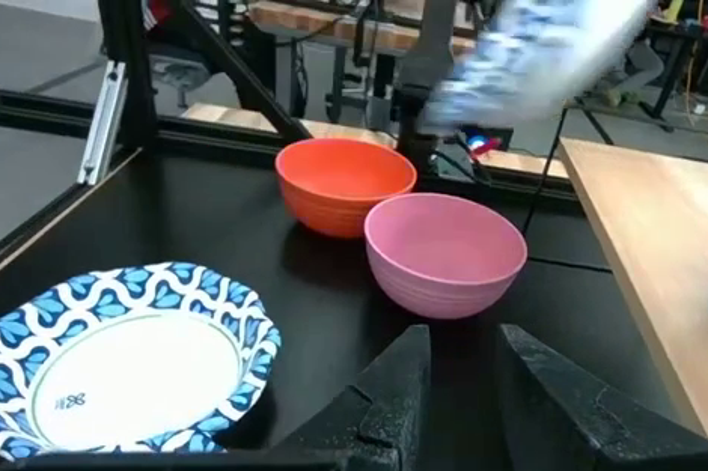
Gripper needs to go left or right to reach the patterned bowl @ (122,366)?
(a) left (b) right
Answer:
(a) left
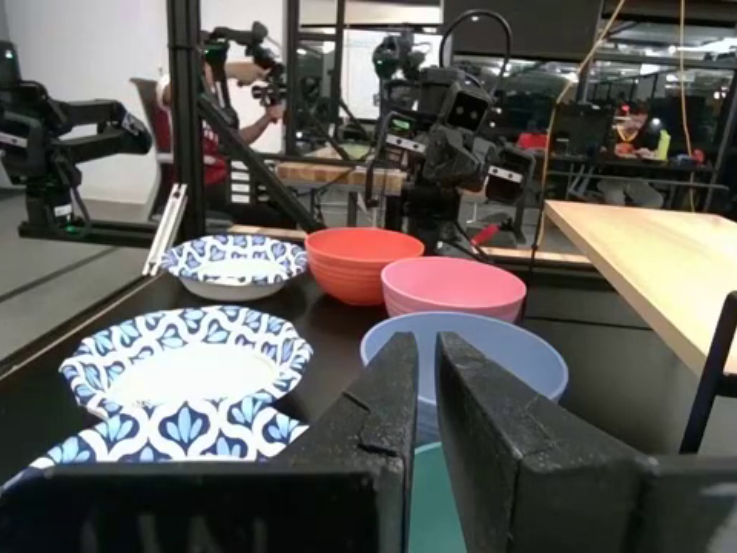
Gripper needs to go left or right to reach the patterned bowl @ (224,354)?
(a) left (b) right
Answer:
(a) left
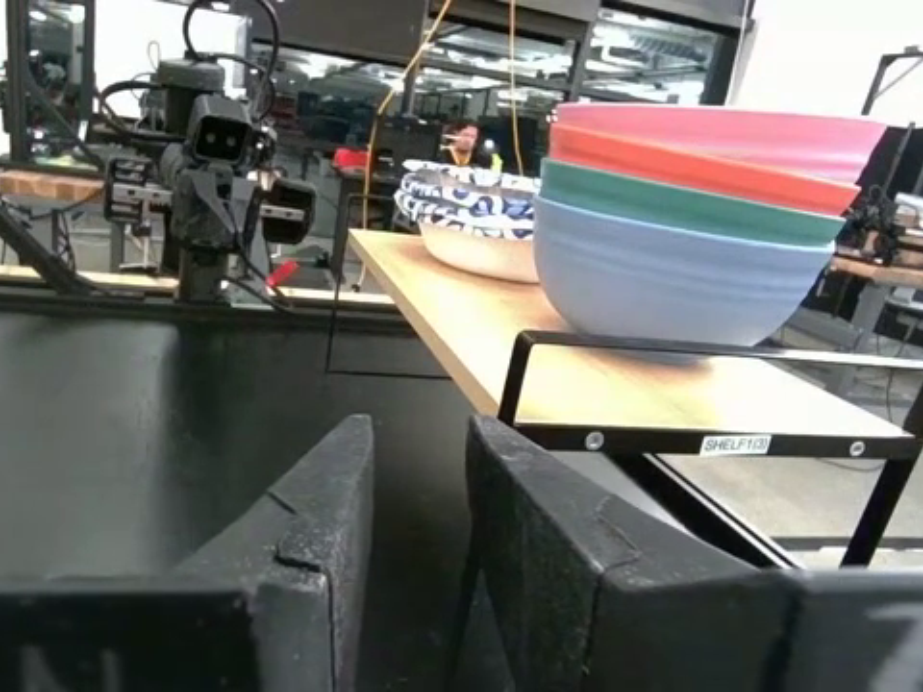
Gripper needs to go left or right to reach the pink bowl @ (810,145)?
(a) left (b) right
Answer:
(b) right
